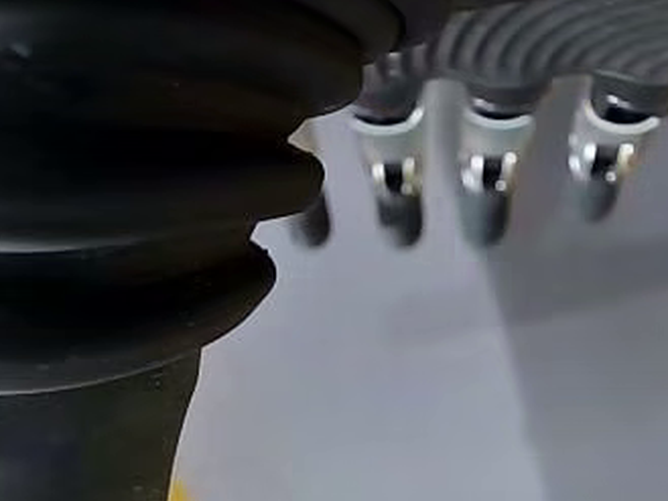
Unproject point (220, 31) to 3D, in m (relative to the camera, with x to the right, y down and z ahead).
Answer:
(-0.009, -0.018, 0.055)

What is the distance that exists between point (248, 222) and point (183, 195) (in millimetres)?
11

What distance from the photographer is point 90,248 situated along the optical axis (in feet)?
0.19

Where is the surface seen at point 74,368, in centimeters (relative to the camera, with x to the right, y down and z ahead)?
(-2.4, 1.1, 6.0)

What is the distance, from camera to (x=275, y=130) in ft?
0.23

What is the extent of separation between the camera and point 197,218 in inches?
2.43

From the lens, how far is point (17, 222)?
0.169ft

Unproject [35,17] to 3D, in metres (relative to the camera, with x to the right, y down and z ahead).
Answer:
(-0.020, -0.016, 0.047)

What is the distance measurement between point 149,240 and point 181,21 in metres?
0.02

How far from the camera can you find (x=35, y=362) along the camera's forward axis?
0.191ft

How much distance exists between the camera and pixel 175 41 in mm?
53

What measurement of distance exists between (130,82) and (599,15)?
6.1cm

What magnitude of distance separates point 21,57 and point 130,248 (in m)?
0.02

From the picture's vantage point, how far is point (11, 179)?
1.98 inches

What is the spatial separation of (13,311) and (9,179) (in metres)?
0.01

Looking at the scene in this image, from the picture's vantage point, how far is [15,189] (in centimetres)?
5.0

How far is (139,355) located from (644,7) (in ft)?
0.24

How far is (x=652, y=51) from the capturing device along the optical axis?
3.46 inches
